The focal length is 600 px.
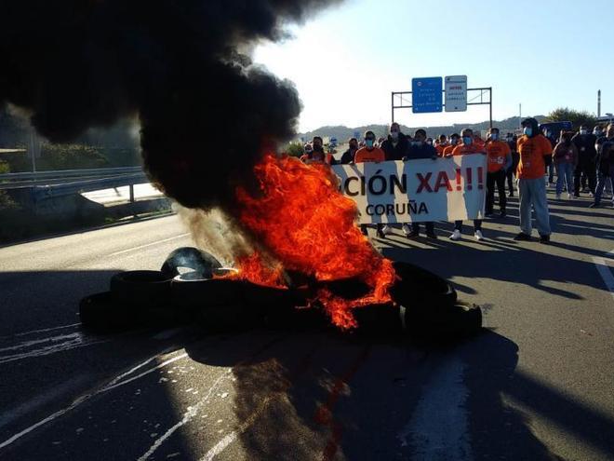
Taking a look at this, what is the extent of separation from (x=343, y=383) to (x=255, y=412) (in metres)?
0.77

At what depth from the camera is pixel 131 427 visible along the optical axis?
378cm

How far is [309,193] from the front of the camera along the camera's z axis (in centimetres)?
639

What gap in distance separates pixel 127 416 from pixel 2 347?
2.30 m

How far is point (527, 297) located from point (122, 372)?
14.9 ft

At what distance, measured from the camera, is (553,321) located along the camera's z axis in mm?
5910

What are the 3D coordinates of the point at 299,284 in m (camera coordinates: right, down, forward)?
(-0.08, 0.52, 5.80)

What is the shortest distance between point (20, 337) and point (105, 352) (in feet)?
3.70

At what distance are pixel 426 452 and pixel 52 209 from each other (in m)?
15.3

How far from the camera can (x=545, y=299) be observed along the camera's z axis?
6.81 metres

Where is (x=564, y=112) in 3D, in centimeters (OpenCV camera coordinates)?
(2485, -1142, 5845)

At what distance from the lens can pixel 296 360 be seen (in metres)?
4.97

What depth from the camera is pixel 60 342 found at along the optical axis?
5649mm

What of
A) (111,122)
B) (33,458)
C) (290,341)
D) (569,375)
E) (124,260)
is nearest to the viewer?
(33,458)

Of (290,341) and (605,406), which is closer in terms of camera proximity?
(605,406)

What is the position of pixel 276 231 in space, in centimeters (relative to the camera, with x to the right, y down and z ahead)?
(-31, 1, 619)

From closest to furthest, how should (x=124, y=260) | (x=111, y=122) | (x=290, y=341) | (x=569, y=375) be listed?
1. (x=569, y=375)
2. (x=290, y=341)
3. (x=111, y=122)
4. (x=124, y=260)

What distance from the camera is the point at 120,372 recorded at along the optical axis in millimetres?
4785

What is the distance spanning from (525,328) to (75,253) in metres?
8.49

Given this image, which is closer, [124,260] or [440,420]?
[440,420]

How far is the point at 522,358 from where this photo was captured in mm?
4880

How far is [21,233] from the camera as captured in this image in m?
14.8

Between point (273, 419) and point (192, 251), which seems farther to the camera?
point (192, 251)
